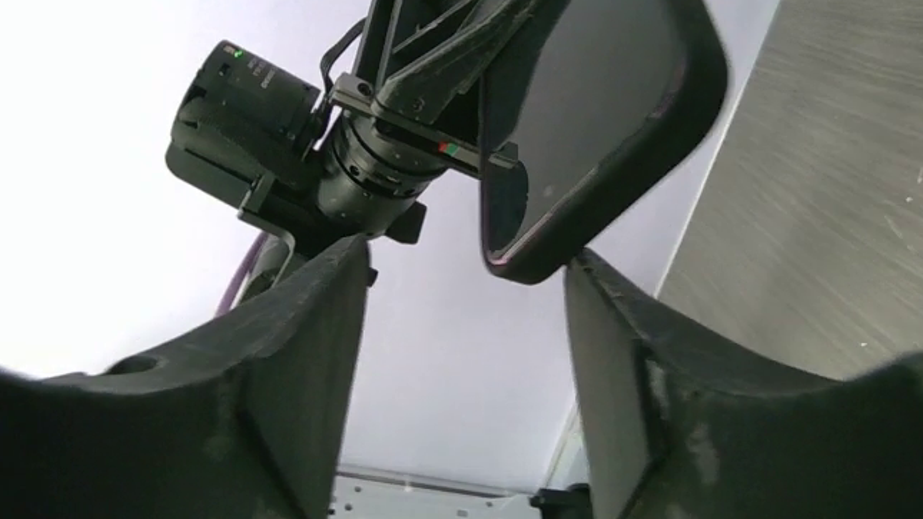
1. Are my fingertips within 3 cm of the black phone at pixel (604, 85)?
nope
